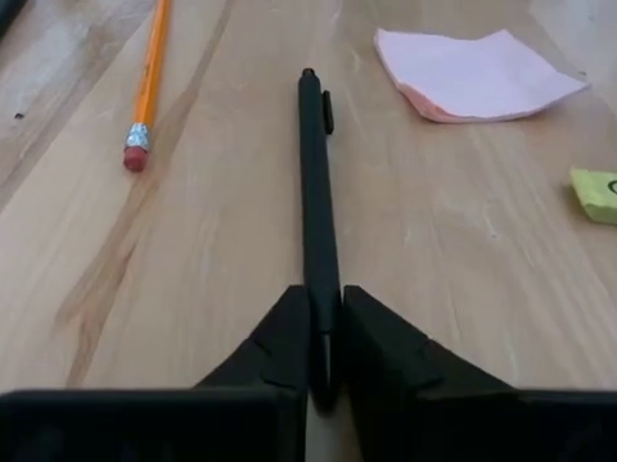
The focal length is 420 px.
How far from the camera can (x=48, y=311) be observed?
0.343 feet

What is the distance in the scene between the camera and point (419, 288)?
12.0cm

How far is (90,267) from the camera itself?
115 mm

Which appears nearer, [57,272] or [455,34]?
[57,272]

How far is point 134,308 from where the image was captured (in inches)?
4.23

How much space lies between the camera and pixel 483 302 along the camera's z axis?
119mm

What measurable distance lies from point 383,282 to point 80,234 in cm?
9.2

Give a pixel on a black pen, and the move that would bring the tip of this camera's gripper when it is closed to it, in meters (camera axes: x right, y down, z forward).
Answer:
(312, 193), offset (-0.002, -0.031, 0.025)

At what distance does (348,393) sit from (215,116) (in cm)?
12.2

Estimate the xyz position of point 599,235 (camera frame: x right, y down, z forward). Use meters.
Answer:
(0.094, 0.001, 0.140)

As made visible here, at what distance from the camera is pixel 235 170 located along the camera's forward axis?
147mm

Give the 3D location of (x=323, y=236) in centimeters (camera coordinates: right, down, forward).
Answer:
(0.4, 0.2, 12.2)

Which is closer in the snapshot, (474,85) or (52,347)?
(52,347)

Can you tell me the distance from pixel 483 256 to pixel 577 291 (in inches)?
1.05

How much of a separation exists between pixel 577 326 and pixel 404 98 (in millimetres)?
114

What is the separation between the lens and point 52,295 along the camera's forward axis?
0.11 meters

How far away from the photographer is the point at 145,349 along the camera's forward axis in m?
0.10

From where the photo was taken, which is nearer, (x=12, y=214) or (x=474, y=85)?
(x=12, y=214)
